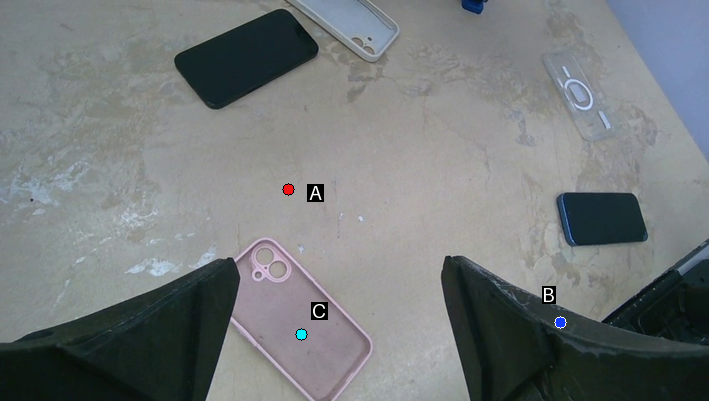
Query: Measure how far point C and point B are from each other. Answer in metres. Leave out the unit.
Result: 0.284
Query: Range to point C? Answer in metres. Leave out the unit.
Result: 0.329
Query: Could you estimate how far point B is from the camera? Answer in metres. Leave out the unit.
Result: 0.079
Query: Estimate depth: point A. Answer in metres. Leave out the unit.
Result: 0.365
